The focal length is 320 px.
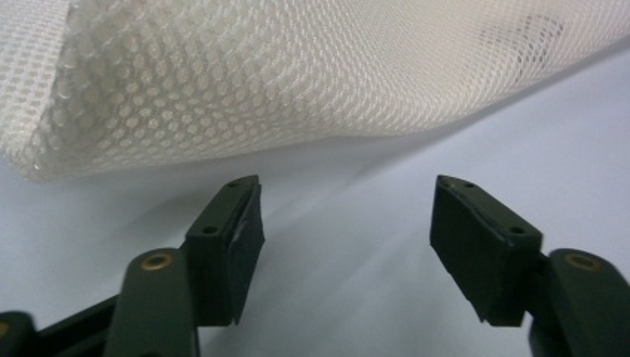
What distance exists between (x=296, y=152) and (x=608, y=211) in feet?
0.50

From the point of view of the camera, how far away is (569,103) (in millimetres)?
186

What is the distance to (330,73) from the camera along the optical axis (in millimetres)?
117

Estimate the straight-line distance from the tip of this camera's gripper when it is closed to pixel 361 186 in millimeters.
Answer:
35

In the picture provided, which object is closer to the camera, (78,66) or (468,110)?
(78,66)

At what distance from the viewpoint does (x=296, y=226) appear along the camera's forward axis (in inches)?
5.33

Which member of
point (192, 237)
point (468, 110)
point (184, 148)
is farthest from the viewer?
point (468, 110)

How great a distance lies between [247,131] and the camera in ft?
0.36

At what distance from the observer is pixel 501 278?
72 mm

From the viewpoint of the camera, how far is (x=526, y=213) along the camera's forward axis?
0.15 metres

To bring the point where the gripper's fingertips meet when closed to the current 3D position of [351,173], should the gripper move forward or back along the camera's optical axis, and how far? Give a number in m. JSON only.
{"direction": "forward", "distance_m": 0.035}

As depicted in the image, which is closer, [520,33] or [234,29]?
[234,29]

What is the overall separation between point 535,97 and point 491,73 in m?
0.04

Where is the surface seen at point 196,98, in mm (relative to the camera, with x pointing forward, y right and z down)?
(91, -33, -23)

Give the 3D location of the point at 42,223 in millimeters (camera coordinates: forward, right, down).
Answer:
(122, -104, 17)

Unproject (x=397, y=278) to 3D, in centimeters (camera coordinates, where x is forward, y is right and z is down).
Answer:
(13.1, 3.3, 4.1)

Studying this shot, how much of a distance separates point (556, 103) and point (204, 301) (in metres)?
0.21

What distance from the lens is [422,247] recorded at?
5.38 inches

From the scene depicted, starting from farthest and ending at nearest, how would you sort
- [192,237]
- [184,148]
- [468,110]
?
[468,110]
[184,148]
[192,237]

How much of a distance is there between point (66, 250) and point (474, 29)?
9.04 inches

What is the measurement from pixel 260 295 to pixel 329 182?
2.19 inches

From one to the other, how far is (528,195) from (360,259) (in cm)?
9.0

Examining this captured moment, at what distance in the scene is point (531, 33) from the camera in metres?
0.19

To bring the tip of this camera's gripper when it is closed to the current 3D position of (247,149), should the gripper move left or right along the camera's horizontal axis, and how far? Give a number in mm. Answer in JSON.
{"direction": "left", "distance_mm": 34}

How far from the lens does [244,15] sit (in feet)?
0.29

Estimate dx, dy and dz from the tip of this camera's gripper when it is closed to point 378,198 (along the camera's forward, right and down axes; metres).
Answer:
(0.031, 0.019, 0.001)
